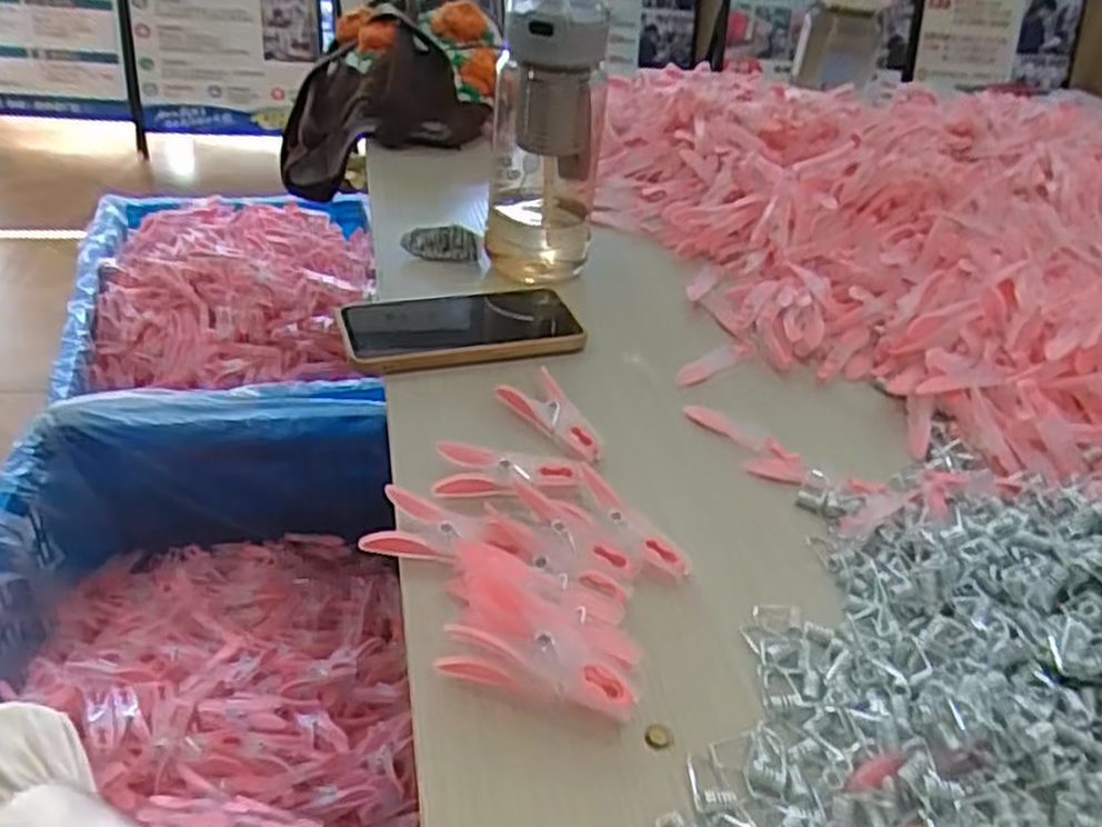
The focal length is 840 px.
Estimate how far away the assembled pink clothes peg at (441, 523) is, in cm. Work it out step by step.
Edge pixels: (386, 496), (508, 540)
True size ≈ 6.1 cm
Size in the image = sqrt((508 - 386)^2 + (540 - 496)^2) = 130 px
Distance = focal length * true size / size in the image = 840 * 6.1 / 130 = 39.4 cm
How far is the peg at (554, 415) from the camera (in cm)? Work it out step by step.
Edge pixels: (496, 387), (599, 460)
True size ≈ 7.4 cm
Size in the image = sqrt((599 - 496)^2 + (460 - 387)^2) = 126 px
Distance = focal length * true size / size in the image = 840 * 7.4 / 126 = 49.3 cm
